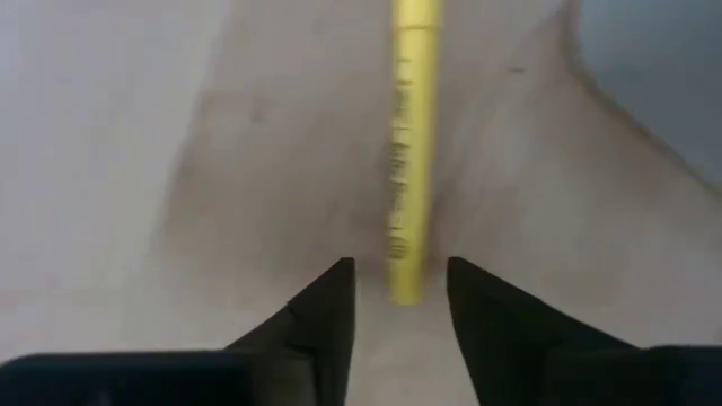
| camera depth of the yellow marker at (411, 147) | 92 millimetres |
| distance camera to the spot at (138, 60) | 87 millimetres |
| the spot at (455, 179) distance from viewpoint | 101 millimetres |
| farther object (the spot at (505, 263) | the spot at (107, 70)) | the spot at (505, 263) |
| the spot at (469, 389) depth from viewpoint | 119 millimetres |
